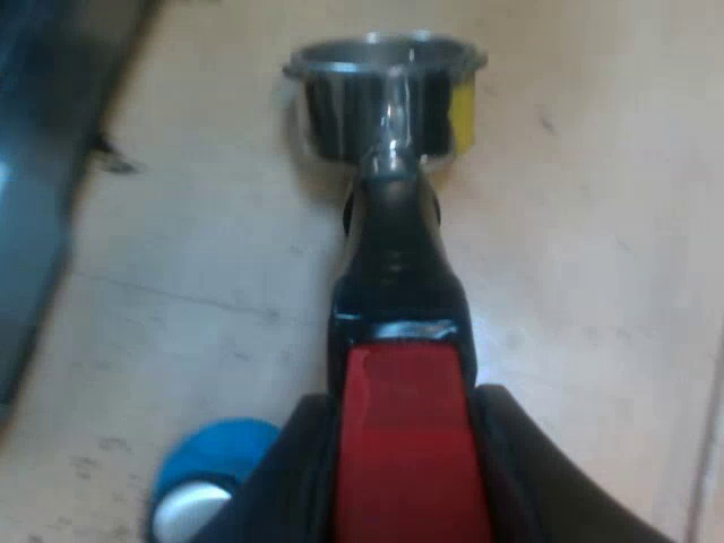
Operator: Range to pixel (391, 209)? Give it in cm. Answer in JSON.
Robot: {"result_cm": 16.7}
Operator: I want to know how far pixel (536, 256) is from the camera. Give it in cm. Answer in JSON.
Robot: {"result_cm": 24.8}
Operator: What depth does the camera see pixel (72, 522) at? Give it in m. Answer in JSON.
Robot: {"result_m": 0.222}
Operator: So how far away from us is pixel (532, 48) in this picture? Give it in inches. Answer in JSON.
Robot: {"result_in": 10.5}
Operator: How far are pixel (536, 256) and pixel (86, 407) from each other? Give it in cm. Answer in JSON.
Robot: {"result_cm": 16.3}
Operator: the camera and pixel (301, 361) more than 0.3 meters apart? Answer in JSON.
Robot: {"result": false}
